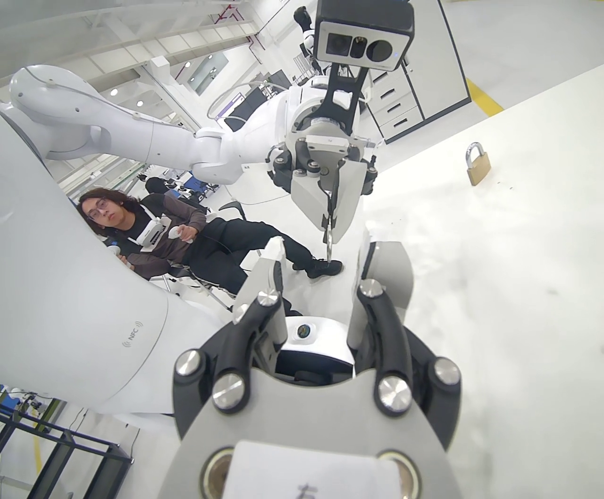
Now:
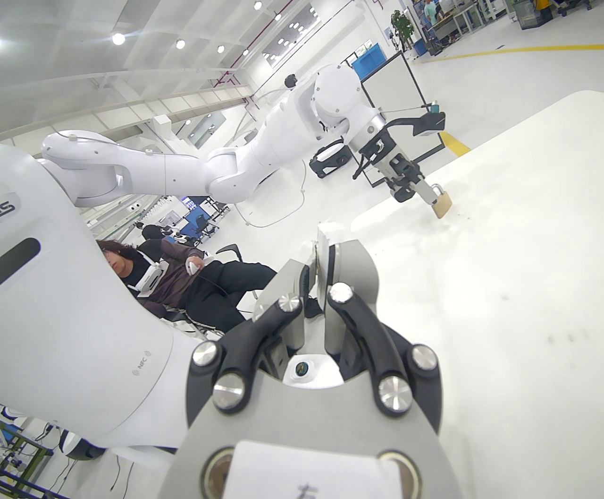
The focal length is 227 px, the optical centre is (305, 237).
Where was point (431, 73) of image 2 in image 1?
[462, 13]
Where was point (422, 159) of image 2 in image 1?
[444, 113]
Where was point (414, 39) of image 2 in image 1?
out of view
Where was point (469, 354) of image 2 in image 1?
[501, 350]
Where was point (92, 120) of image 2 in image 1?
[86, 64]
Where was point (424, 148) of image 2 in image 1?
[449, 102]
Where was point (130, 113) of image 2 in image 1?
[126, 55]
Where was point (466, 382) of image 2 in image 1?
[495, 383]
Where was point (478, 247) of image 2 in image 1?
[522, 224]
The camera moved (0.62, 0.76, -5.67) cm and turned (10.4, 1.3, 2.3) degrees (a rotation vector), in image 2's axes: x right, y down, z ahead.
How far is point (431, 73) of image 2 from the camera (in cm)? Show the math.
Same point in image 1: (462, 13)
Lens distortion: too large to triangulate
Depth: about 404.7 cm
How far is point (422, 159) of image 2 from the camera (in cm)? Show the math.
Same point in image 1: (444, 113)
Lens distortion: small
With the camera's turn undone = (444, 113) rotated by (-10.4, -1.3, -2.3) degrees = (423, 159)
Parallax in x = 423 - 422 = 1 px, too small to triangulate
Depth: about 224.4 cm
